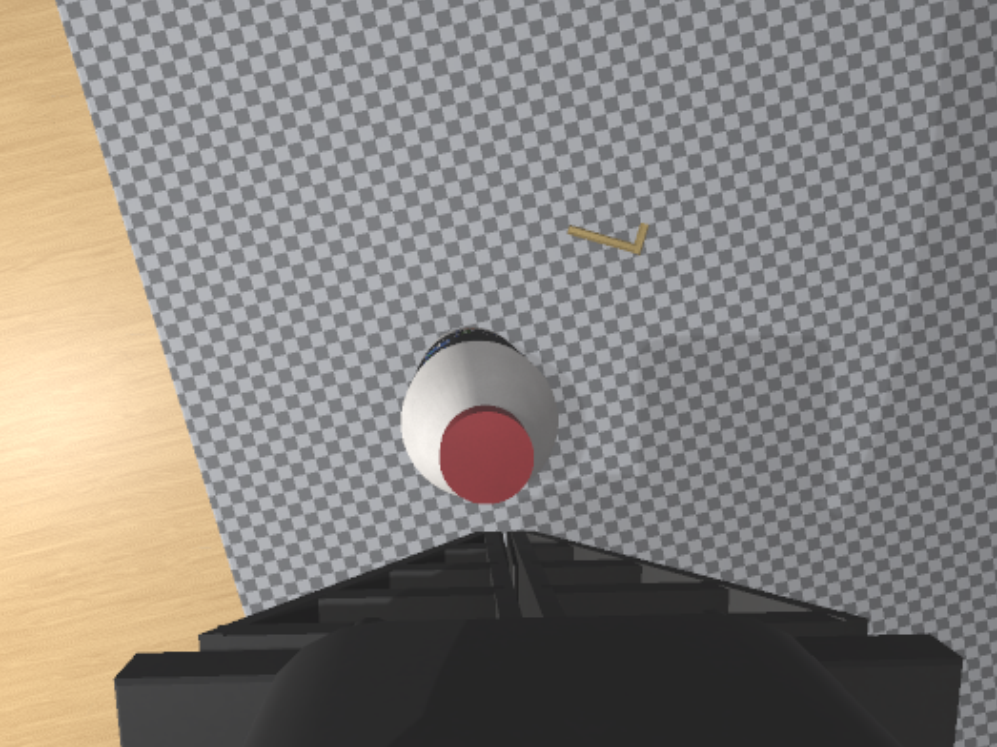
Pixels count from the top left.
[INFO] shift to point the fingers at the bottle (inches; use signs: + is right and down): [0.0, -0.2]
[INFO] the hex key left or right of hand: right
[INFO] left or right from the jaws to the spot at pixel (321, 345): left
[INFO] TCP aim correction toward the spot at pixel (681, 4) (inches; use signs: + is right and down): [4.6, -8.1]
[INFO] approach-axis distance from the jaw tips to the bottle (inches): 3.6
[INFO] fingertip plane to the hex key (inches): 11.2
